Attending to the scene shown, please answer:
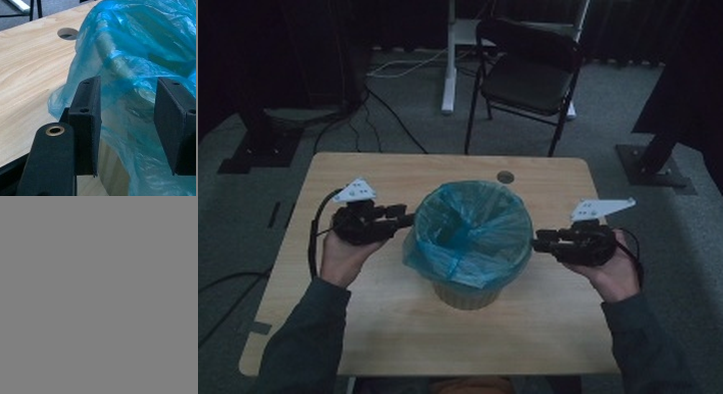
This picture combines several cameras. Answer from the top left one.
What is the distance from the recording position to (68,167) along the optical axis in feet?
0.188

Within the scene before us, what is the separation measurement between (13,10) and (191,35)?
1691 millimetres

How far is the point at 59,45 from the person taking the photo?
0.459 metres

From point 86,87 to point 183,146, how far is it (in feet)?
0.149

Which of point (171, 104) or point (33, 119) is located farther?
point (33, 119)

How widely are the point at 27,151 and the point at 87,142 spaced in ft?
0.793

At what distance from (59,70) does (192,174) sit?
35.4 cm

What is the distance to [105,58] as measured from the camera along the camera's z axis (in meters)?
0.137

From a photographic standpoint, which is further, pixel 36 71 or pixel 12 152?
pixel 36 71

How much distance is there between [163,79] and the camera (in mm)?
98

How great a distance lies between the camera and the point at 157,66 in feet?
0.418

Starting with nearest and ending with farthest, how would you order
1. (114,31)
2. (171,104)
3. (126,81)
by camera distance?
1. (171,104)
2. (126,81)
3. (114,31)

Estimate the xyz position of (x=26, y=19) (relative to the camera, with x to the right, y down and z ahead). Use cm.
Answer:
(-50.9, -55.5, 157.3)

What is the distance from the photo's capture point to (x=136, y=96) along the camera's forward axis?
0.118m

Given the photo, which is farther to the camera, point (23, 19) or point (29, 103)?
point (23, 19)

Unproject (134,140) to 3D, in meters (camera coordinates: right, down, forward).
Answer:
(0.022, 0.026, 0.135)

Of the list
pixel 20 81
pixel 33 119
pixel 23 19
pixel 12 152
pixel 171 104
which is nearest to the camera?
pixel 171 104

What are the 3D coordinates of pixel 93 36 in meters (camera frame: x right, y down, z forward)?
(-0.003, -0.043, 0.153)

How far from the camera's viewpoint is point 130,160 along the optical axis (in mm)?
149

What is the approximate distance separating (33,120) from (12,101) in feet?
0.162

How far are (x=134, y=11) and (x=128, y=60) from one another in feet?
0.214

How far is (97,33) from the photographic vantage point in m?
0.150

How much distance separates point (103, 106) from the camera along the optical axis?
139 mm
